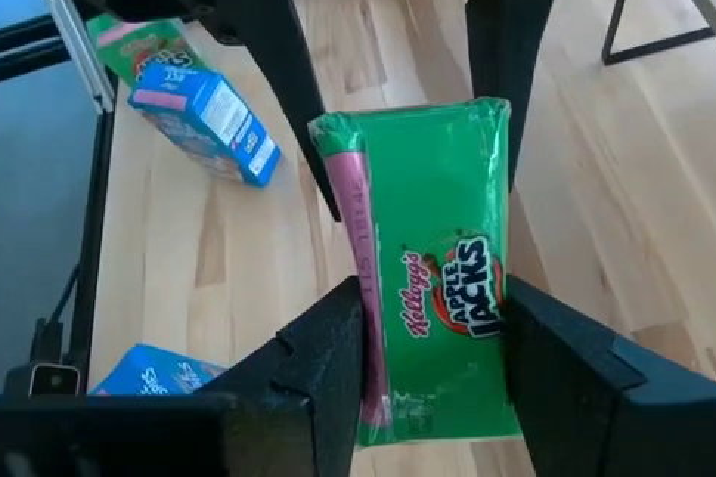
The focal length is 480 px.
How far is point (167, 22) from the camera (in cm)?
42.7
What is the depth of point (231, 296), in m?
0.426
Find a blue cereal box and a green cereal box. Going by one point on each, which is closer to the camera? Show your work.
Blue cereal box: pixel (186, 99), depth ≈ 36.2 cm
Green cereal box: pixel (135, 43), depth ≈ 42.9 cm
Compare the depths: 36.2 < 42.9
Closer to the camera: blue cereal box
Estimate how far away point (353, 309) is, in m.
0.087
